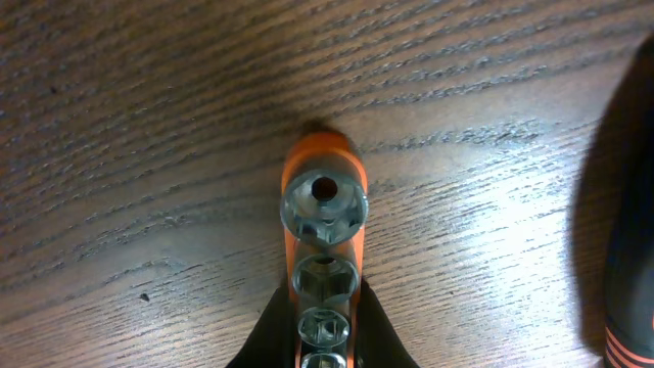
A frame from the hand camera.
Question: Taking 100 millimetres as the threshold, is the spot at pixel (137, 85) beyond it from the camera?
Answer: Nope

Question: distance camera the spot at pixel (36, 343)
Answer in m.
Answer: 0.107 metres

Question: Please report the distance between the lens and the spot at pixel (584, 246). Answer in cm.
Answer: 8.9 centimetres

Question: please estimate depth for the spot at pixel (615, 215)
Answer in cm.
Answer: 8.5 centimetres

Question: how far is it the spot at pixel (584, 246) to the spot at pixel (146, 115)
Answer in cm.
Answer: 11.7 centimetres

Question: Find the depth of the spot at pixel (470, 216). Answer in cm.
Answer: 8.5 centimetres

